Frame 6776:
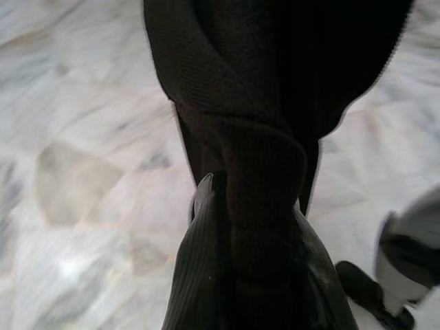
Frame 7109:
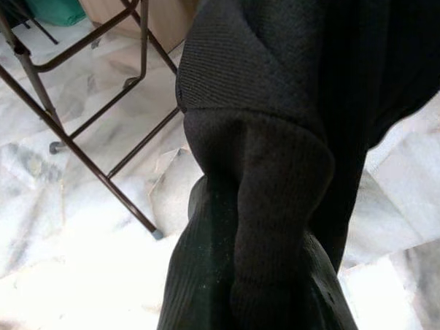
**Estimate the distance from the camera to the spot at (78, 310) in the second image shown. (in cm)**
79.1 centimetres

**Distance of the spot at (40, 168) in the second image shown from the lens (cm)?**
111.9 centimetres

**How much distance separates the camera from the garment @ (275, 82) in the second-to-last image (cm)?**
6.4 centimetres

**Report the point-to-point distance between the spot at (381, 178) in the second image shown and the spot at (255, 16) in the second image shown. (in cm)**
89.9 centimetres

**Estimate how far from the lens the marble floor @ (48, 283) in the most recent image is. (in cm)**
85.0 centimetres

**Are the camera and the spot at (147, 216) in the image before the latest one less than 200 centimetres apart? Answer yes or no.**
Yes

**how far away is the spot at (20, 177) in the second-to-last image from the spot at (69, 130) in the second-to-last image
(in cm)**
21.5 centimetres

